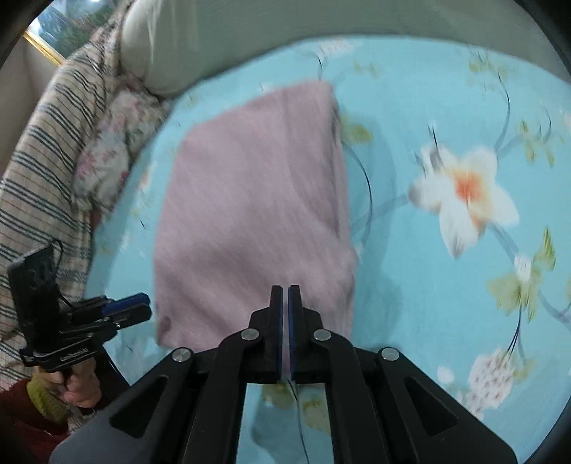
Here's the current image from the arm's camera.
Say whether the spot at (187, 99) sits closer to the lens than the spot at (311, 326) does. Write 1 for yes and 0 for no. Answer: 0
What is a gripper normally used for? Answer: It is used to grasp and hold objects.
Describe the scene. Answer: A folded, muted pink cloth lies on a light blue floral fabric, with black gripper fingers reaching in from the bottom edge. At the left, a hand holds a black device, and patterned and striped fabrics are bunched up behind it. A plain grey-green surface runs along the top.
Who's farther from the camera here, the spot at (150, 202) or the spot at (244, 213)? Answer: spot at (150, 202)
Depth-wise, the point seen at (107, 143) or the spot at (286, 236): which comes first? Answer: spot at (286, 236)
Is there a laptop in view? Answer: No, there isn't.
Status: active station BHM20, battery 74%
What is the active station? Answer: The active station is BHM20.
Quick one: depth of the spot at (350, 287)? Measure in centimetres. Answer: 13.5
